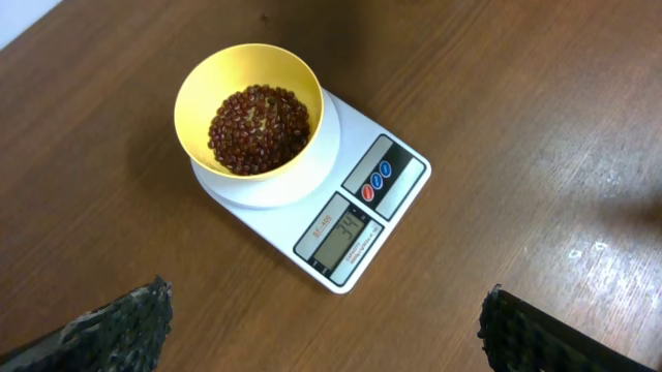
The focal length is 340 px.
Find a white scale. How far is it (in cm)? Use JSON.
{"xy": [325, 211], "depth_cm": 30.8}
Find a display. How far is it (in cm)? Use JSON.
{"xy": [348, 227], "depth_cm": 30.7}
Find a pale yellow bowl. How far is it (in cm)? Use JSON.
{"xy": [246, 65], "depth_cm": 30.0}
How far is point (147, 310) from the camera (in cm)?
8.3
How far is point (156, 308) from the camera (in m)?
0.09
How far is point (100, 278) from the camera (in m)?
0.32
